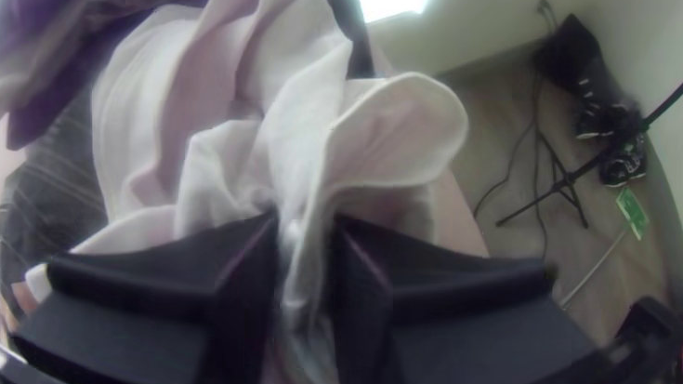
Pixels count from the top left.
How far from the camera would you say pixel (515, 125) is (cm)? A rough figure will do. ~122 cm
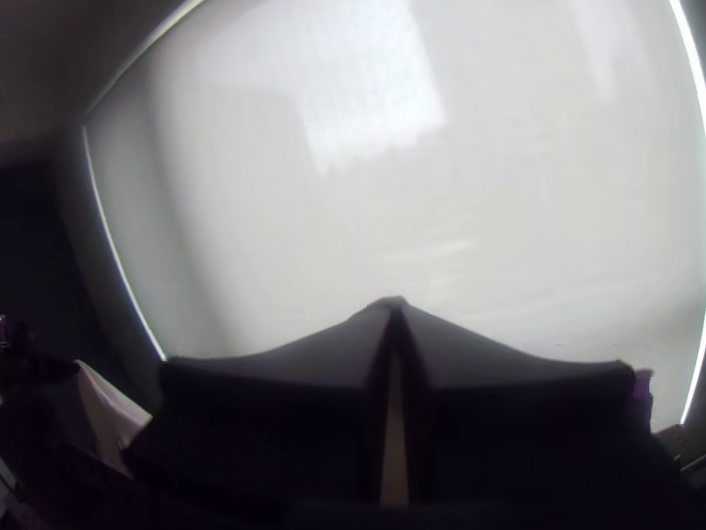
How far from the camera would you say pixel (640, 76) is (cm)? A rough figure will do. ~38 cm
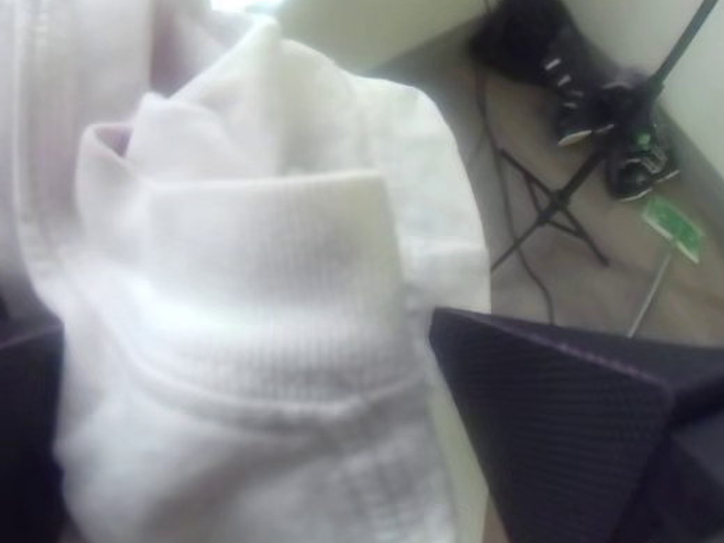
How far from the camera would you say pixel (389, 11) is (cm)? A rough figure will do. ~109 cm
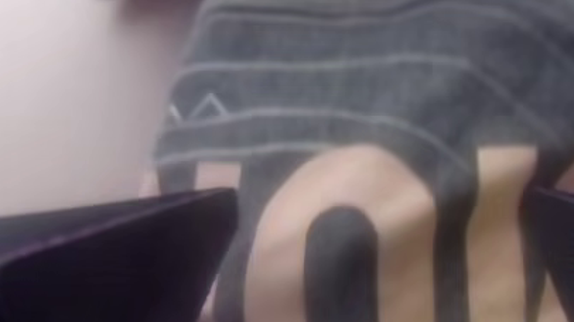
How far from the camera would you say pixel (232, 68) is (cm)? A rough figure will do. ~14 cm
